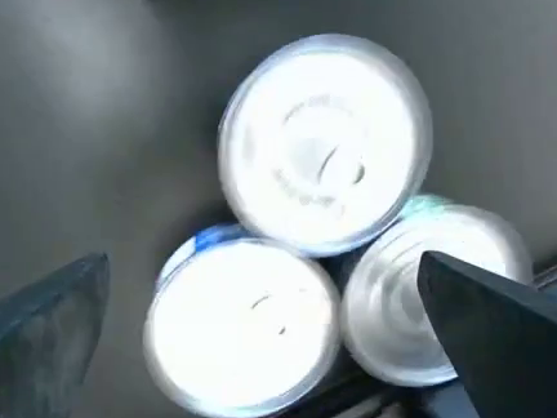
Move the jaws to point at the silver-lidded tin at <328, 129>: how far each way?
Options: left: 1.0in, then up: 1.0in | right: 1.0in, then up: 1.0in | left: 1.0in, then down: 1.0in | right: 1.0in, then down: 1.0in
right: 1.0in, then up: 1.0in
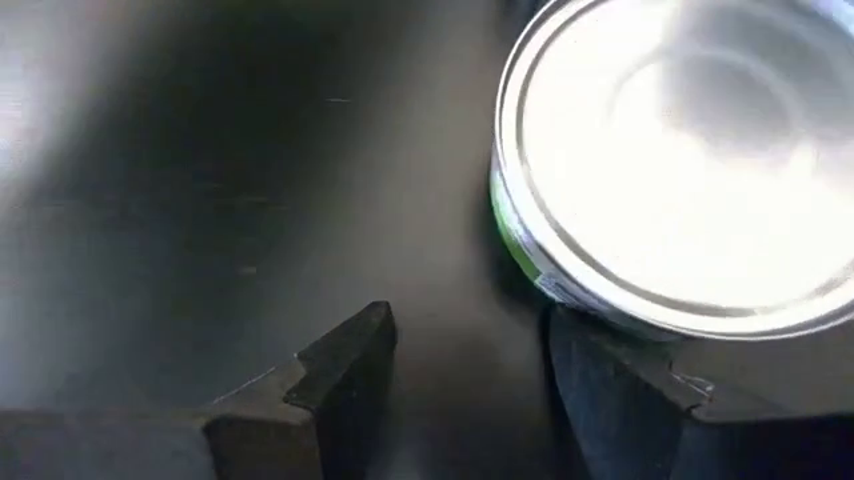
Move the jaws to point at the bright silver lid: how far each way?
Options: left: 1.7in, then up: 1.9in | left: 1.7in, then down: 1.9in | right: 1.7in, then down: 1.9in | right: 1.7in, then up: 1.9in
right: 1.7in, then up: 1.9in
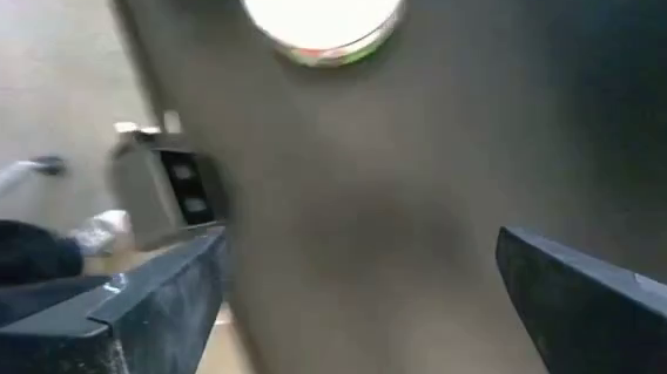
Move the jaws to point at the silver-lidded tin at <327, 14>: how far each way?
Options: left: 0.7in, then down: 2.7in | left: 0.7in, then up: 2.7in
left: 0.7in, then up: 2.7in
